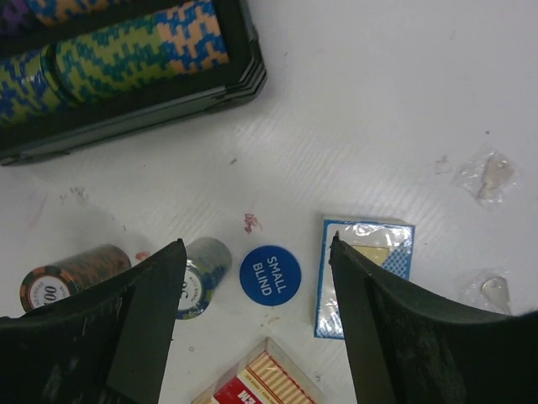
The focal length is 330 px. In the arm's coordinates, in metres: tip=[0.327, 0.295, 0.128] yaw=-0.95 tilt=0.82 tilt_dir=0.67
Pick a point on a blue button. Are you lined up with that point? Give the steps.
Blue button: at (270, 273)
Where the gripper would land, going straight down: (270, 221)
Offset right in the picture ≈ 0.000 m
Offset up in the picture ≈ -0.042 m
Picture right, in the arm's axes = (cos(yaw), sin(yaw)) = (cos(-0.95), sin(-0.95)) = (0.582, -0.813)
Picture up, in the arm's axes = (-sin(yaw), cos(yaw)) = (0.813, 0.582)
Move = offset right × picture right + offset up × picture up = 0.000 × (0.582, -0.813) + (-0.042) × (0.813, 0.582) = (-0.034, -0.024) m
New position = tip + move = (0.327, 0.295) + (-0.034, -0.024) = (0.293, 0.271) m
Distance to move = √((-0.034)² + (-0.024)²) = 0.042 m
Lined up (within 0.02 m)? 0.042 ≥ 0.02, so no
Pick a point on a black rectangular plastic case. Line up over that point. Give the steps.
Black rectangular plastic case: at (223, 87)
Where the gripper would land, going straight down: (270, 221)
Offset right in the picture ≈ -0.025 m
Offset up in the picture ≈ 0.088 m
Picture right, in the arm's axes = (cos(yaw), sin(yaw)) = (cos(-0.95), sin(-0.95)) = (0.582, -0.813)
Picture up, in the arm's axes = (-sin(yaw), cos(yaw)) = (0.813, 0.582)
Move = offset right × picture right + offset up × picture up = -0.025 × (0.582, -0.813) + 0.088 × (0.813, 0.582) = (0.057, 0.072) m
New position = tip + move = (0.327, 0.295) + (0.057, 0.072) = (0.384, 0.367) m
Distance to move = √(0.057² + 0.072²) = 0.092 m
Lined up before the move (within 0.02 m)? 0.092 ≥ 0.02, so no
